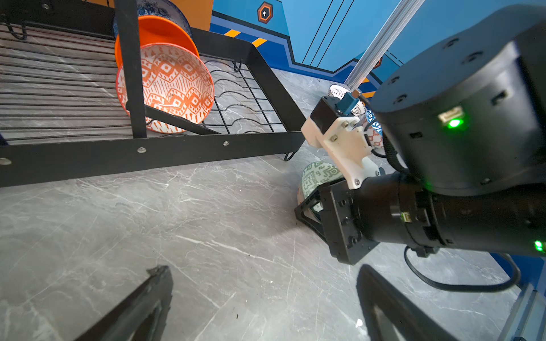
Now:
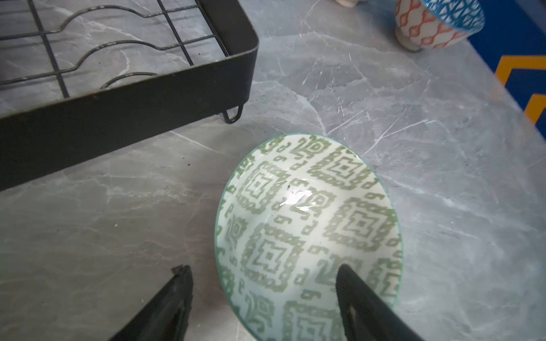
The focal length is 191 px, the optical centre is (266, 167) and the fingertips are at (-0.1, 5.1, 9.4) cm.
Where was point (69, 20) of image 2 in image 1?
[227, 107]
